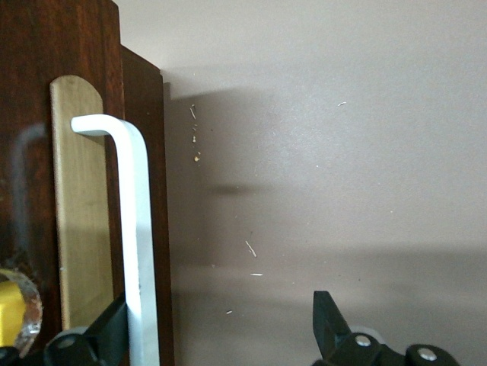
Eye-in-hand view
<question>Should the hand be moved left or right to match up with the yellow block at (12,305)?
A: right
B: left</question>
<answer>B: left</answer>
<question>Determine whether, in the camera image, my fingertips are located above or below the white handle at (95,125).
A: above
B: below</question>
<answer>B: below</answer>
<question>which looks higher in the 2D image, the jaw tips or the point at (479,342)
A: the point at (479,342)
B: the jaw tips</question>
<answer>B: the jaw tips</answer>
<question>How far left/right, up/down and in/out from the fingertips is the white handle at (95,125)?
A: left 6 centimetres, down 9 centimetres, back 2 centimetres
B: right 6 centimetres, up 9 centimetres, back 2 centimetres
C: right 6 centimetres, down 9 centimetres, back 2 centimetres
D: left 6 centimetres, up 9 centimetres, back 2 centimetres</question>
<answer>D: left 6 centimetres, up 9 centimetres, back 2 centimetres</answer>
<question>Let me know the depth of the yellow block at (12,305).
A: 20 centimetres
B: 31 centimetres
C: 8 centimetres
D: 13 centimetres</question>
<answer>D: 13 centimetres</answer>
